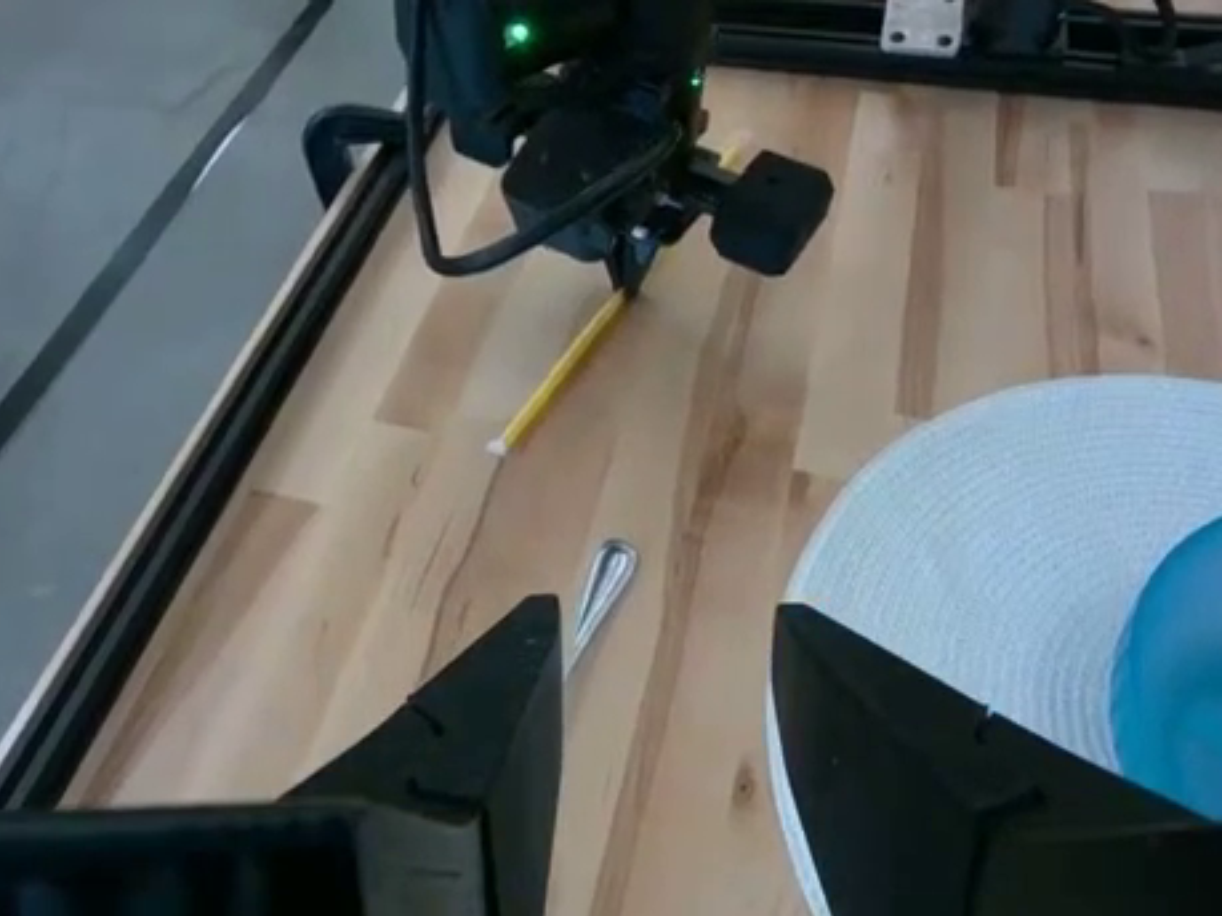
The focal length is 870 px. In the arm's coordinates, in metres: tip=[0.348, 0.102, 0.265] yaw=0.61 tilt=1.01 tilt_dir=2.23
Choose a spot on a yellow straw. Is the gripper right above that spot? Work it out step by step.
Yellow straw: at (611, 310)
Where the gripper would land: below the picture
Error right in the picture ≈ -0.021 m
Error up in the picture ≈ 0.319 m
Picture right, in the arm's axes = (cos(yaw), sin(yaw)) = (cos(0.61), sin(0.61)) = (0.820, 0.573)
Picture up, in the arm's axes = (-sin(yaw), cos(yaw)) = (-0.573, 0.820)
Move = error right × picture right + error up × picture up = -0.021 × (0.820, 0.573) + 0.319 × (-0.573, 0.820) = (-0.200, 0.250) m
New position = tip + move = (0.348, 0.102) + (-0.200, 0.250) = (0.148, 0.352) m
Length of the move = √((-0.200)² + 0.250²) = 0.320 m
Lined up (within 0.02 m)? 0.320 ≥ 0.02, so no
